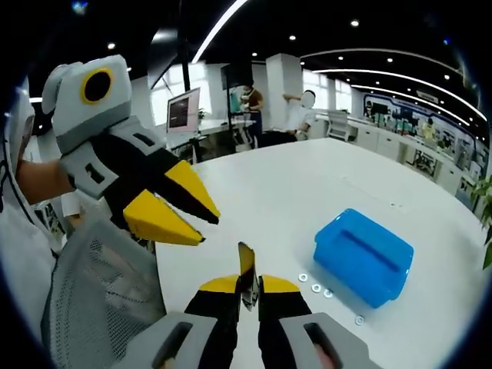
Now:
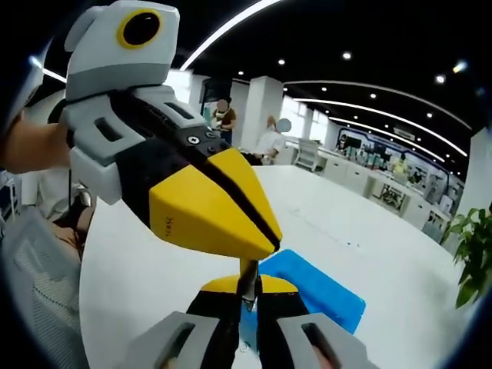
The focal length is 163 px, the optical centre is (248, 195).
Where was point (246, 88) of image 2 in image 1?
[264, 68]
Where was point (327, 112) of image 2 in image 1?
[348, 80]
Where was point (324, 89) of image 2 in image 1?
[340, 58]
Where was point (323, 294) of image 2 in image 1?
[380, 244]
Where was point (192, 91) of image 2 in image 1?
[211, 80]
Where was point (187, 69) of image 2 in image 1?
[199, 61]
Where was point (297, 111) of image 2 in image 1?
[319, 83]
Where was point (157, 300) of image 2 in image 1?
hidden
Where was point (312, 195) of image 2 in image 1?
[354, 164]
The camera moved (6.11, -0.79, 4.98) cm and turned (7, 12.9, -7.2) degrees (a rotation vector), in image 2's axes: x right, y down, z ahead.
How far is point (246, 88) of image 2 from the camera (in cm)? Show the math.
In image 1: (264, 68)
Lens distortion: too large to triangulate
Depth by eye ≈ 397.0 cm
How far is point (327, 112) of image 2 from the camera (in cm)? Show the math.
In image 1: (348, 80)
Lens distortion: too large to triangulate
Depth by eye ≈ 492.9 cm
